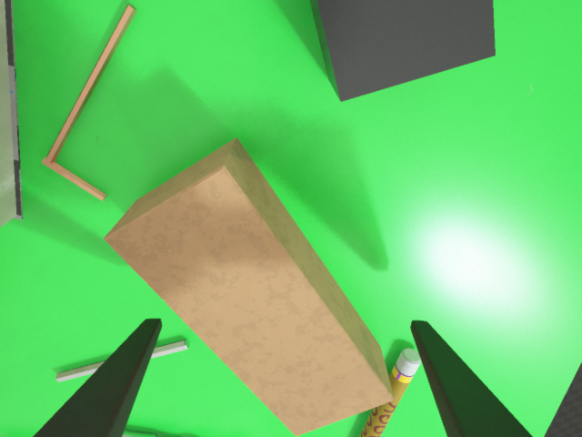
[request] The box located at (254, 290) vs the pen located at (398, 385): is the first one nearer the camera? Reply YES or NO.
[reply] YES
[request] How far from the camera would you say the hex key located at (84, 100) is? In inches, please. Reply in plain English.
[reply] Along the camera's viewing axis, the hex key located at (84, 100) is 5.6 in out.
[request] How much distance separates the camera from the point at (507, 343)? In inches, please. Reply in plain English.
[reply] Seen from the camera, the point at (507, 343) lies at a depth of 7.9 in.
[request] Camera distance of the point at (6, 413)? In inches, please. Reply in plain English.
[reply] The distance from the camera to the point at (6, 413) is 9.1 in.
[request] From the camera, how far is the point at (486, 243)? In inches, please. Reply in plain English.
[reply] The depth of the point at (486, 243) is 6.8 in.
[request] distance camera the point at (68, 127)
In inches, please. Reply in plain English.
[reply] Along the camera's viewing axis, the point at (68, 127) is 5.8 in out.
